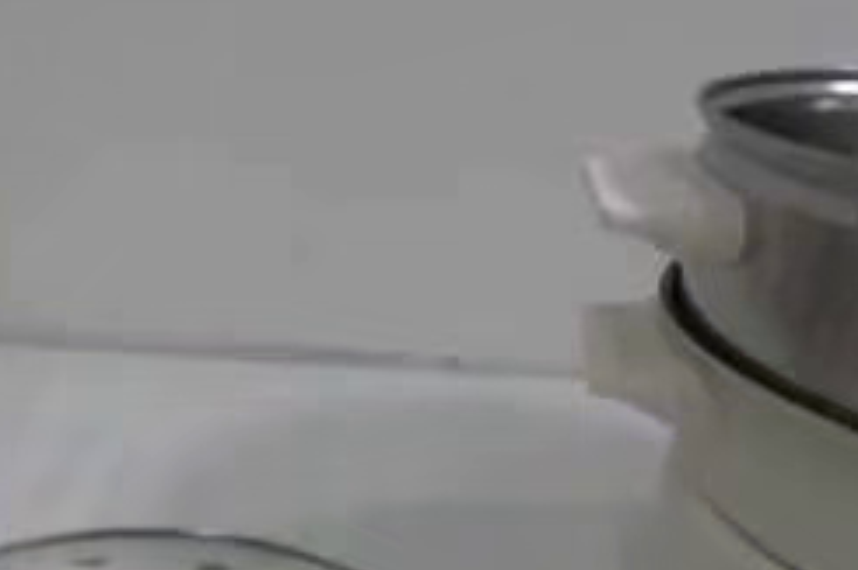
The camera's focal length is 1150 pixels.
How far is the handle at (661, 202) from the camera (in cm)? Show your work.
Actual size ≈ 4.5 cm
Opposite edges: (597, 202), (740, 202)
Size in the image = 740 - 597 = 143 px
Distance from the camera = focal length × actual size / size in the image = 1150 × 4.5 / 143 = 36.2 cm
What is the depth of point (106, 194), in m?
0.715
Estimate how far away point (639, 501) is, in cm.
59.1
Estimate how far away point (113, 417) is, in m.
0.655
